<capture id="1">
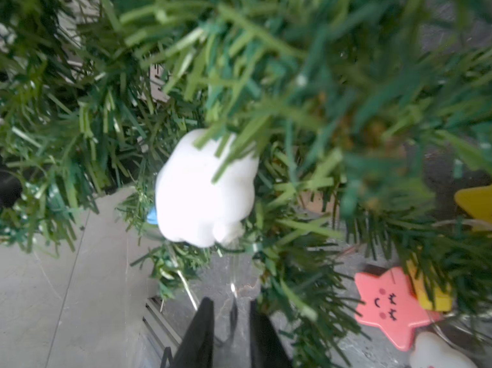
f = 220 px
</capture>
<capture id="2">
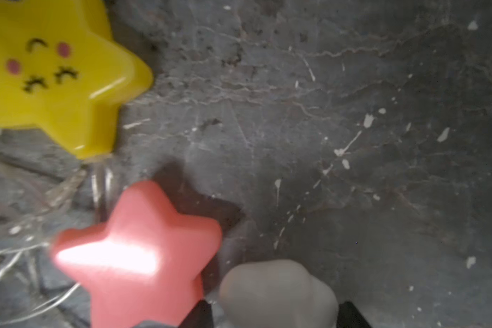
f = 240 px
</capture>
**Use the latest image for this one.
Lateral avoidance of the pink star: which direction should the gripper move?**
Right

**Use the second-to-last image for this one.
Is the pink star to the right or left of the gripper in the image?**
Right

